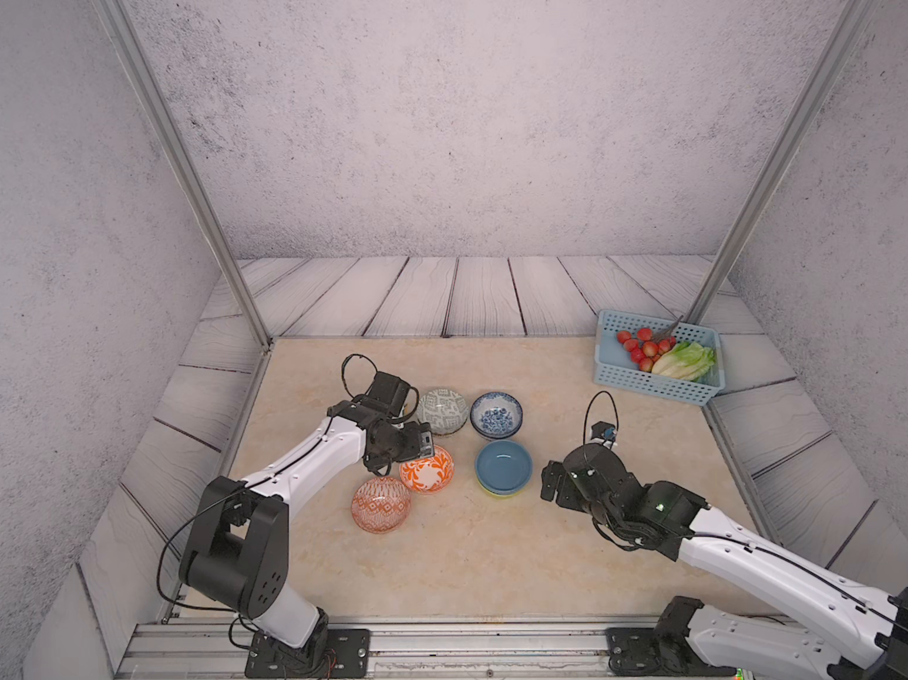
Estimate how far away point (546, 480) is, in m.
0.72
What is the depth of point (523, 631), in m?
0.78
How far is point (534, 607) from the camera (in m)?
0.80
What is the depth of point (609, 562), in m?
0.85
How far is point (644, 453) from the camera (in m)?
1.01
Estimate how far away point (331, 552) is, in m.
0.87
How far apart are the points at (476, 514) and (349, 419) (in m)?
0.41
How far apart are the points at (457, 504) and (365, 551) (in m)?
0.20
